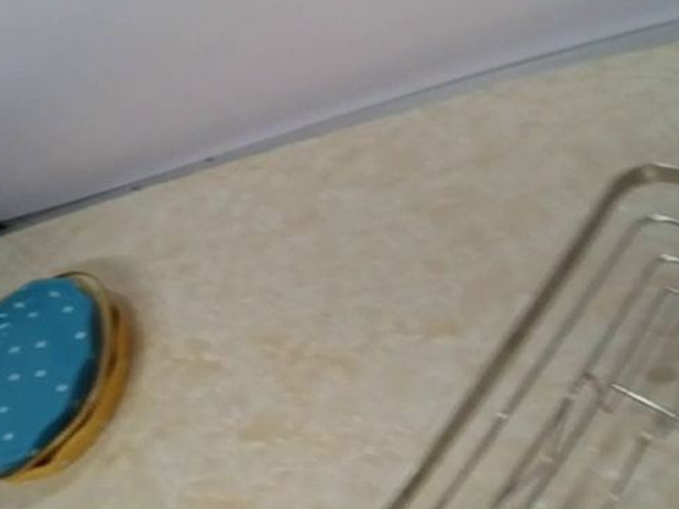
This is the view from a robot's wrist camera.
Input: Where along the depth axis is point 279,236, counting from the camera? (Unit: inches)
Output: 22.7 inches
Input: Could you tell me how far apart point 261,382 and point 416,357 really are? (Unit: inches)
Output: 4.8 inches
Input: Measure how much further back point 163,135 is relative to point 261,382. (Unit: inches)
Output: 8.5 inches
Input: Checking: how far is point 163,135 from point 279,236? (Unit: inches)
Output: 8.7 inches
